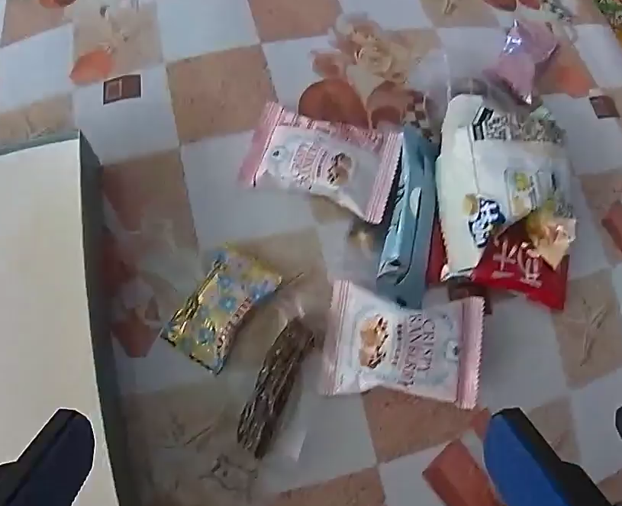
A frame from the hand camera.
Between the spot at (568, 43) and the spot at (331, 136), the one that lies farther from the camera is the spot at (568, 43).
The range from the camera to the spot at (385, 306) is 23 cm.
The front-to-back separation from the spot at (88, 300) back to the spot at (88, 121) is 6 cm.
